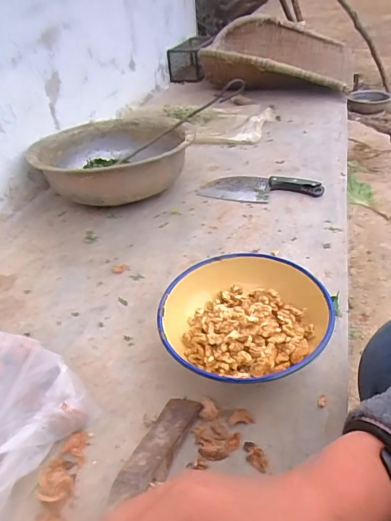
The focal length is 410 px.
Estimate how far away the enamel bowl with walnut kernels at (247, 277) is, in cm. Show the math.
Edge pixels: (156, 317), (336, 317)
True size ≈ 21.8 cm
Apparent size = 336 − 156 = 180 px
Distance = focal length × true size / apparent size = 410 × 21.8 / 180 = 49.7 cm
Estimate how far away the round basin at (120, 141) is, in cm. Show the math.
Edge pixels: (25, 154), (195, 135)
True size ≈ 36.3 cm
Apparent size = √((195 − 25)² + (154 − 135)²) = 171 px
Distance = focal length × true size / apparent size = 410 × 36.3 / 171 = 87.0 cm
